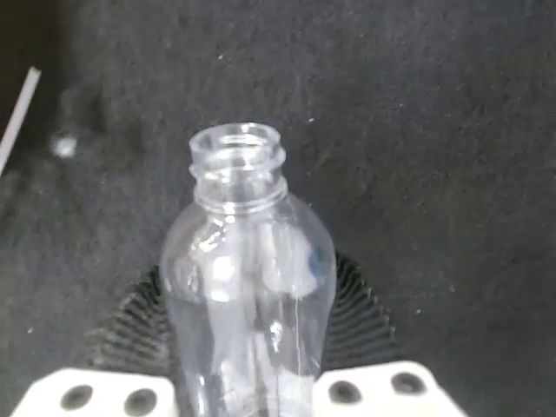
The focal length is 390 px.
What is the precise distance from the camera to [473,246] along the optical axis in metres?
0.15

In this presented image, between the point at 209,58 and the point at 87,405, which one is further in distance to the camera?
the point at 209,58

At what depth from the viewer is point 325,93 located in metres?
0.14

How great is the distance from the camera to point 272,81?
0.453ft

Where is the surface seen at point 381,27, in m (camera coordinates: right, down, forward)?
(0.037, -0.060, 0.135)

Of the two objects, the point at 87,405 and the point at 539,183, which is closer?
the point at 87,405

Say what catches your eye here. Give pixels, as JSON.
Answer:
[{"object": "open-necked bottle", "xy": [252, 226]}]

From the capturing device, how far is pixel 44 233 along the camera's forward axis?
14.7 cm

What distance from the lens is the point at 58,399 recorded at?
74 mm

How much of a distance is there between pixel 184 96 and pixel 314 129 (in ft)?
0.15

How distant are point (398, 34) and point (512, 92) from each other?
0.05 metres

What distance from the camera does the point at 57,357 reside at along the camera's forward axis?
15.7 centimetres

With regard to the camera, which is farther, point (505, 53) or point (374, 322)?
point (505, 53)

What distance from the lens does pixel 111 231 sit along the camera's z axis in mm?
148

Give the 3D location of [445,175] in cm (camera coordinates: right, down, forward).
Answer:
(6.3, -1.0, 14.5)

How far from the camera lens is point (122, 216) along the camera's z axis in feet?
0.48

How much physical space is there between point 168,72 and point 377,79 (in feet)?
0.24

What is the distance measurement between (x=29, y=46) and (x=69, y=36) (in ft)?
0.05
